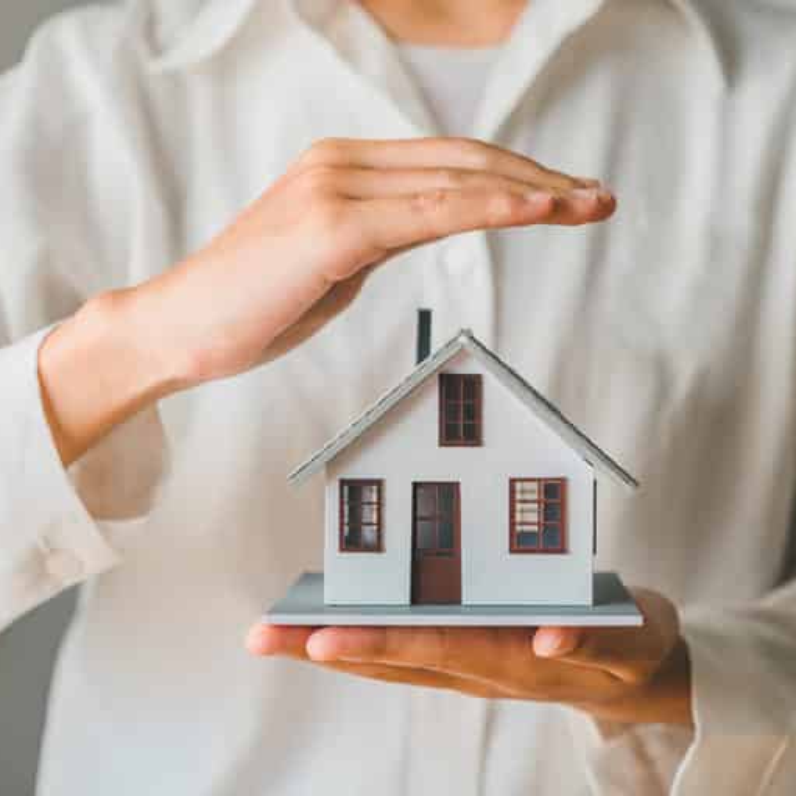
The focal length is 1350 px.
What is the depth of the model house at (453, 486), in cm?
54.1
